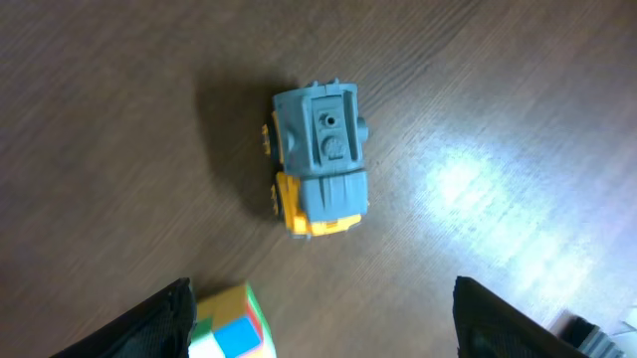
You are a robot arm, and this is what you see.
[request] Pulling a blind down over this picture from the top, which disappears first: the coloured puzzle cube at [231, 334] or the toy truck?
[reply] the toy truck
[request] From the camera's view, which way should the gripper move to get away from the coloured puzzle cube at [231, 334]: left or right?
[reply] right
